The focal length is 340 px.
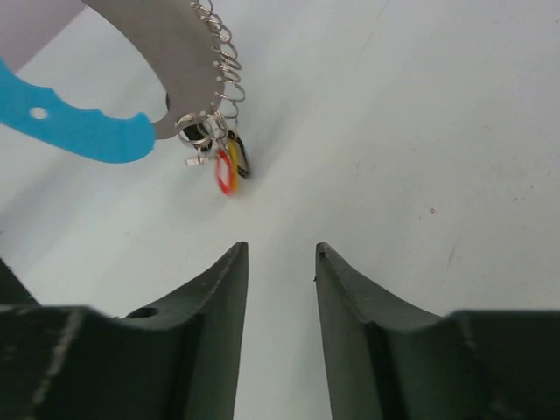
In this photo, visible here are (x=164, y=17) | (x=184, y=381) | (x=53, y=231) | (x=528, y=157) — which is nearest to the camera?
(x=184, y=381)

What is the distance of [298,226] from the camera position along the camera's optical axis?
27.9cm

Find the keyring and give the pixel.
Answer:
(170, 57)

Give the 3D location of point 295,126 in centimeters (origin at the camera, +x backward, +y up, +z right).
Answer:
(-32.4, 8.1, 1.1)

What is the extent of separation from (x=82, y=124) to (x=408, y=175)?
0.229m

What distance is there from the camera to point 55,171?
0.382 m

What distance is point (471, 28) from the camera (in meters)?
0.324

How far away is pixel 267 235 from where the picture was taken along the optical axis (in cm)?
28.3

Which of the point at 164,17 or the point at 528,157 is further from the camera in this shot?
the point at 528,157

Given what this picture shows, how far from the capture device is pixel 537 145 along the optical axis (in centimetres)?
25.9

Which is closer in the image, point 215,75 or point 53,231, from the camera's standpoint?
point 215,75

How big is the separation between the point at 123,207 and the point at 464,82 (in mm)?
337

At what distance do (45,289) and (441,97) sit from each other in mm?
399

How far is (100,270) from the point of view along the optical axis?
1.013 ft

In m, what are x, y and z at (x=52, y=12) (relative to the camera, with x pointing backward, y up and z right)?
(-0.532, 0.314, -0.364)

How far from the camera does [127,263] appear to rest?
0.305 metres

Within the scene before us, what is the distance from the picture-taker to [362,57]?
13.46 inches

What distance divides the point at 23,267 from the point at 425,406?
15.75 inches
